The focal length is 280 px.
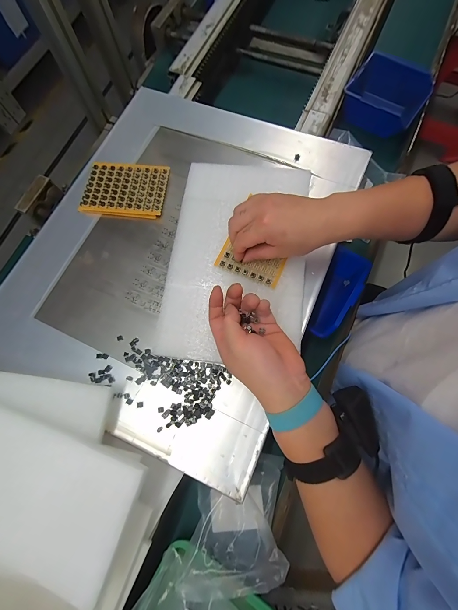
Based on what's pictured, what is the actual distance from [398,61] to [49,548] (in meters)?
0.863

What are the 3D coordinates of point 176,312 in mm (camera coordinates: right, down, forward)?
(-68, 9, 361)

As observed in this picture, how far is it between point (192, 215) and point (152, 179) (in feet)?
0.315

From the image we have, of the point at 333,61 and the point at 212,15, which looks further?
the point at 212,15

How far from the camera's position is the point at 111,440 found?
331mm

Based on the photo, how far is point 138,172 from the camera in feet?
1.413

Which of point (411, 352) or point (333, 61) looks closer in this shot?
point (411, 352)

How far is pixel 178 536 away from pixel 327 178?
54.3cm

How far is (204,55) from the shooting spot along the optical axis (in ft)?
1.797

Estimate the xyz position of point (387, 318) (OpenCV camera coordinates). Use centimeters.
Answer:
(20.4, 1.7, 35.4)

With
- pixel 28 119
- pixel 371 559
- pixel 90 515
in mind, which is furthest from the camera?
pixel 28 119

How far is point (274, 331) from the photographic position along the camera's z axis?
12.43 inches

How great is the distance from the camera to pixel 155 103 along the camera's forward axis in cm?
47.8

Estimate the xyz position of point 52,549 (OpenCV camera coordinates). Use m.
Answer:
(-0.174, 0.241, 0.271)

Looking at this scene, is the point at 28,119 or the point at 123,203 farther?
the point at 28,119

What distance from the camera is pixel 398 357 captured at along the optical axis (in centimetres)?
30.0

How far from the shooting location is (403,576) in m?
0.220

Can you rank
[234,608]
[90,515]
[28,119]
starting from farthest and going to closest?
[28,119] > [234,608] > [90,515]

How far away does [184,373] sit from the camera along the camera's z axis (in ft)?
1.147

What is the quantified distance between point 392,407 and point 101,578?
0.314 m

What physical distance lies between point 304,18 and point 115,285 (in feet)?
2.942

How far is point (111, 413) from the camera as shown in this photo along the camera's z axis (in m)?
0.343

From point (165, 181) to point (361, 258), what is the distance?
12.50 inches
